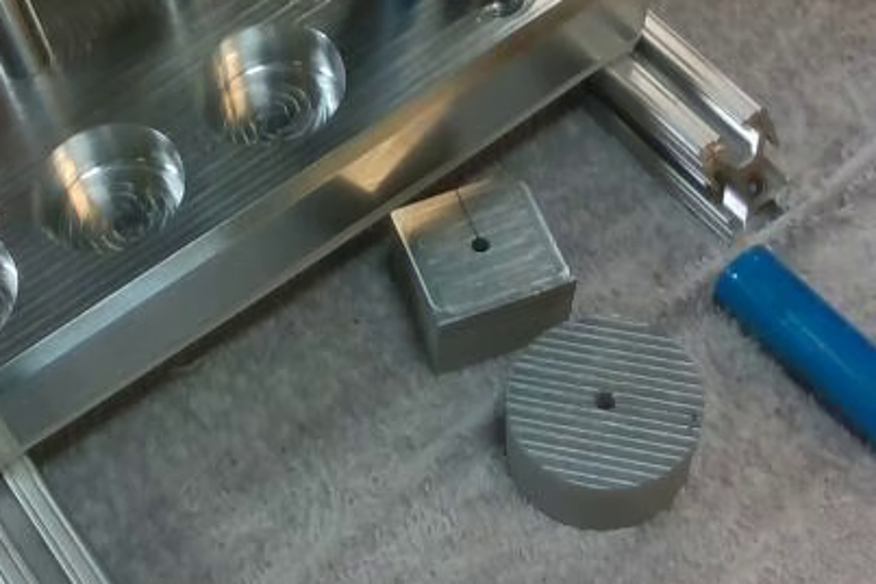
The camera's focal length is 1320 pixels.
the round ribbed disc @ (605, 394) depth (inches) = 13.2
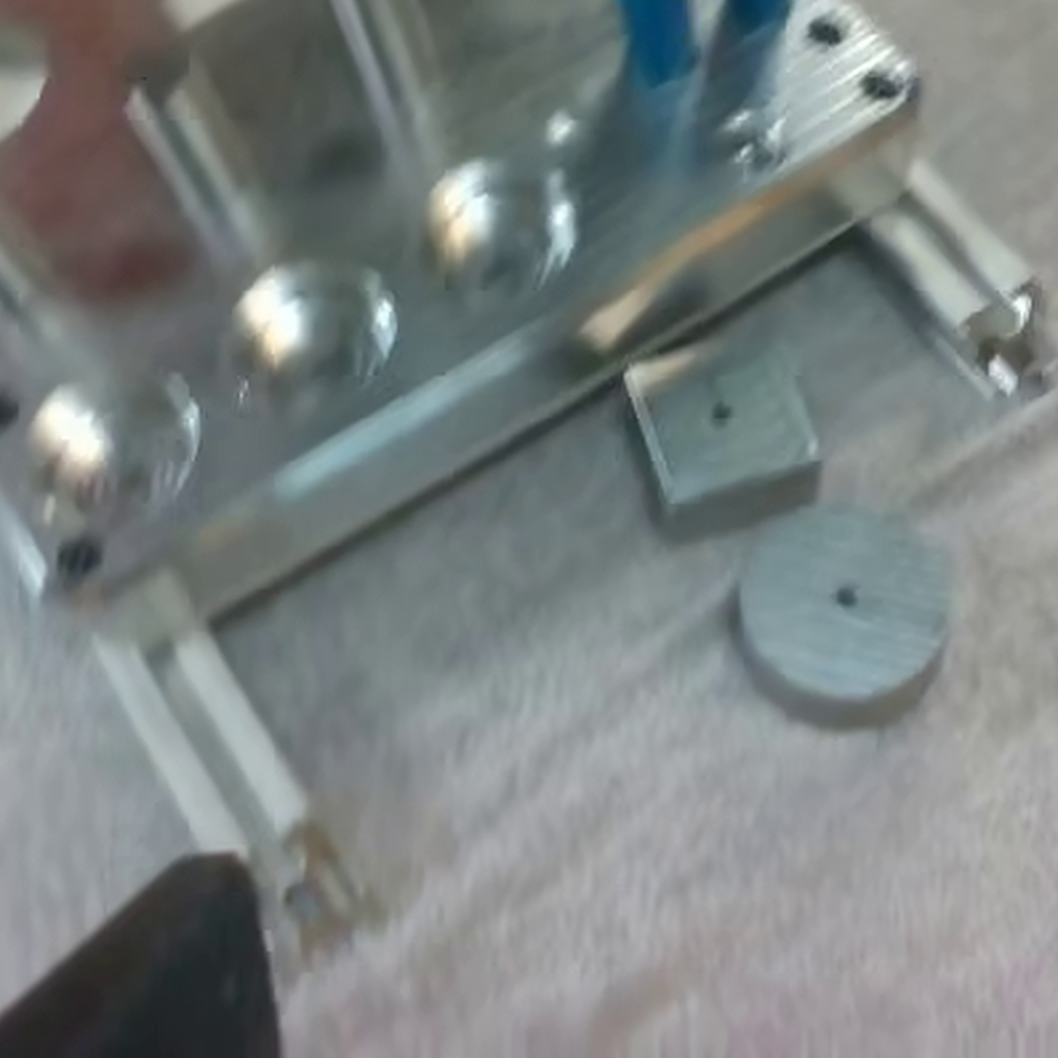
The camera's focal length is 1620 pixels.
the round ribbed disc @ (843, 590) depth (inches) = 14.8
